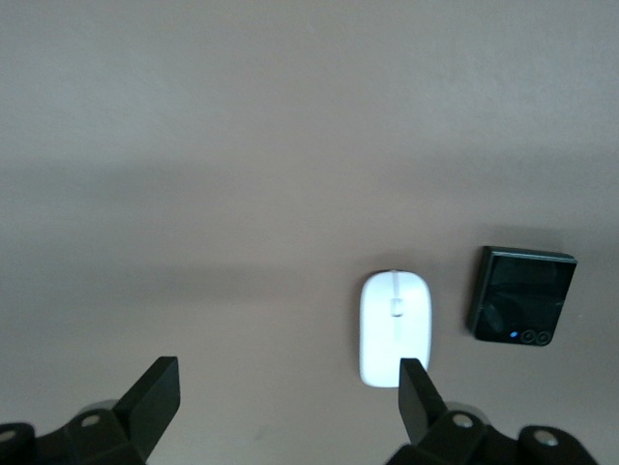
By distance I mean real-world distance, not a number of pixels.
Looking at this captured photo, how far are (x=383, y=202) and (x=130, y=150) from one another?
208 millimetres

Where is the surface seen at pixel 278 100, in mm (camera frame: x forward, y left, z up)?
(287, 26, 104)

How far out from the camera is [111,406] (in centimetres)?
11.5

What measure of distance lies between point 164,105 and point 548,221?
32.4cm

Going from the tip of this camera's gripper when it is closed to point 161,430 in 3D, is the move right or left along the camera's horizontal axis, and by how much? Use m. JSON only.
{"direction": "left", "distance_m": 0.044}

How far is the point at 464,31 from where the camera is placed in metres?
0.274

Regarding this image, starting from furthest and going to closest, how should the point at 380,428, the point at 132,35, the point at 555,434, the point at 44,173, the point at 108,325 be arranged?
1. the point at 380,428
2. the point at 108,325
3. the point at 44,173
4. the point at 132,35
5. the point at 555,434

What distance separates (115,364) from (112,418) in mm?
281

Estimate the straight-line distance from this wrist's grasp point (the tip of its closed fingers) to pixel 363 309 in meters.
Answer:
0.157

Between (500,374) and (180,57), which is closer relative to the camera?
(180,57)

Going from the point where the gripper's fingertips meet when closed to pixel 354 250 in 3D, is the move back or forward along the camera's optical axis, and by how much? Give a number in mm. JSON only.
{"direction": "forward", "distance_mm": 154}

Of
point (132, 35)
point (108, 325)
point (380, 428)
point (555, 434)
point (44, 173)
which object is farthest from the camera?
point (380, 428)

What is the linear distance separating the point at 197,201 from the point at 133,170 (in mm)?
56

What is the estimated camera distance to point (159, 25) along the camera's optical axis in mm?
273

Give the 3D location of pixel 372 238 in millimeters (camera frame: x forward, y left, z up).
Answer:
(315, -51, -2)

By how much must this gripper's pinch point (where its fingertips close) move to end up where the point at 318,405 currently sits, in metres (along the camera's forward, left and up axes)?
(0.194, -0.016, -0.099)

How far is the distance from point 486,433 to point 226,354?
27.9cm

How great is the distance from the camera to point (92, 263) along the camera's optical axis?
1.055 feet

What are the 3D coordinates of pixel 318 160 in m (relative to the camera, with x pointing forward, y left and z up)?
(0.298, -0.005, 0.061)

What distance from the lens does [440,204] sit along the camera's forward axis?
30.7 centimetres

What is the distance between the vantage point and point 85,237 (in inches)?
12.44

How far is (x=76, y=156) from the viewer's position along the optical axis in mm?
298

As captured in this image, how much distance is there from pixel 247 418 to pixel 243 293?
131mm

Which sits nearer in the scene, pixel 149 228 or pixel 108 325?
pixel 149 228

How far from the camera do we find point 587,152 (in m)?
0.296

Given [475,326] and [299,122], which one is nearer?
[299,122]

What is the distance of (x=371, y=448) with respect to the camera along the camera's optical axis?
37.1 centimetres
